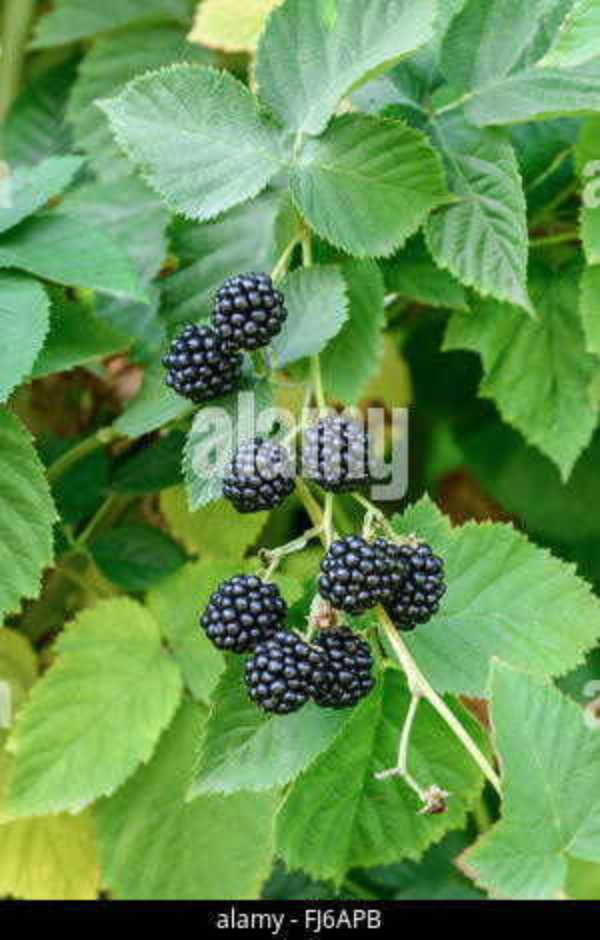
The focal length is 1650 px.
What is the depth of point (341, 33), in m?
0.438
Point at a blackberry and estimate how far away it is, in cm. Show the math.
Location: (243, 613)
Opposite edges: (209, 635), (279, 591)
Size in the image = sqrt((279 - 209)^2 + (635 - 591)^2) = 83 px
Physical size: about 2.0 cm
Distance = focal length * physical size / size in the image = 1650 * 2.0 / 83 = 39.8 cm
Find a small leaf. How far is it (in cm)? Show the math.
Location: (183, 831)
Opposite edges: (119, 791), (263, 879)
Size in the image = sqrt((263 - 119)^2 + (879 - 791)^2) = 169 px
Physical size: about 5.2 cm
Distance = focal length * physical size / size in the image = 1650 * 5.2 / 169 = 50.8 cm
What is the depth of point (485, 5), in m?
0.460
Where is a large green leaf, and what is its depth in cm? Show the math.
Location: (367, 803)
Opposite edges: (289, 867), (463, 709)
Size in the image = sqrt((463 - 289)^2 + (867 - 709)^2) = 235 px
Physical size: about 6.3 cm
Distance = focal length * physical size / size in the image = 1650 * 6.3 / 235 = 44.2 cm
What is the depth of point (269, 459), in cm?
39.2
